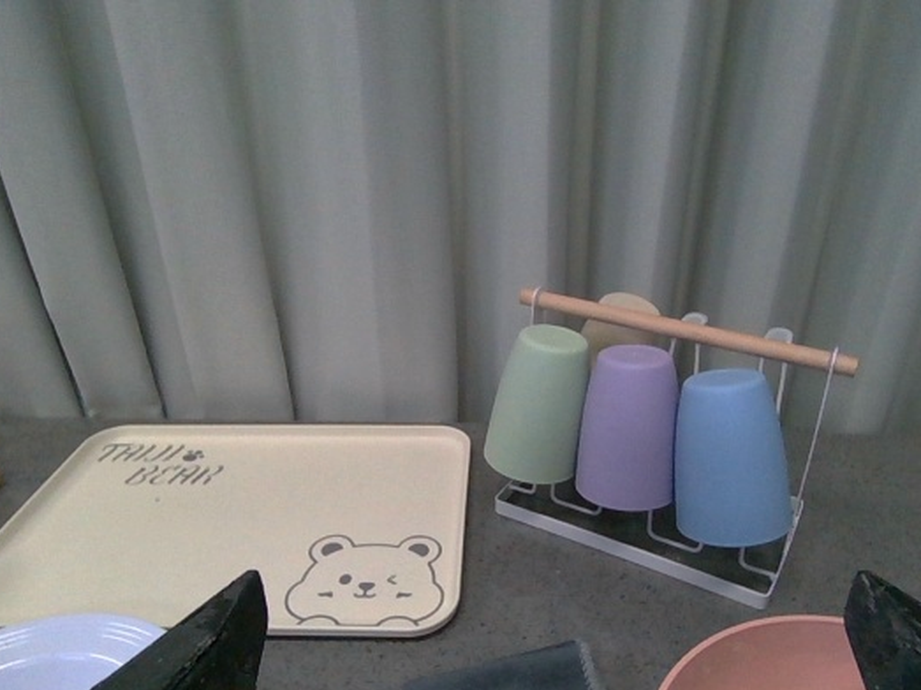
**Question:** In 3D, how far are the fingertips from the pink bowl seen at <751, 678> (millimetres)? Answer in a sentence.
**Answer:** The distance from the fingertips to the pink bowl seen at <751, 678> is 323 millimetres.

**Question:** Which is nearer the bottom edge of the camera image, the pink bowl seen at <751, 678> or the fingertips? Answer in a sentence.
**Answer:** The pink bowl seen at <751, 678> is nearer the bottom of the camera image than the fingertips.

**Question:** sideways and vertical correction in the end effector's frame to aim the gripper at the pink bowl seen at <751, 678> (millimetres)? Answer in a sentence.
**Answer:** To line the gripper up with the pink bowl seen at <751, 678> in its own frame, it should move 133 millimetres to the right and 231 millimetres down.

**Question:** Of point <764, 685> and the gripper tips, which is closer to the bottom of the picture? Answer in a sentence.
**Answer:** Point <764, 685> is closer to the bottom edge than the gripper tips.

